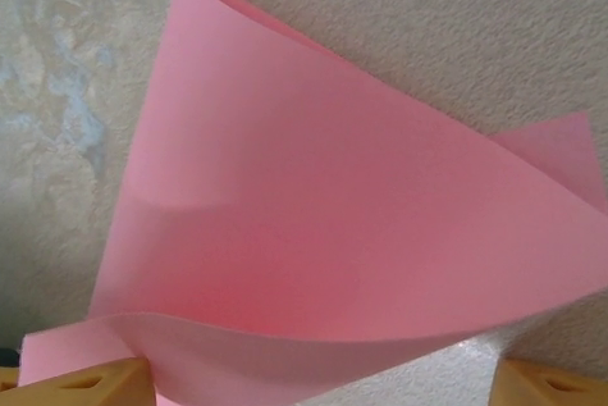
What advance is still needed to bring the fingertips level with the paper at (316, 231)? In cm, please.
approx. 1.3 centimetres

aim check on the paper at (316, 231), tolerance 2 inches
yes

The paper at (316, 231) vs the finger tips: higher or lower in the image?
higher

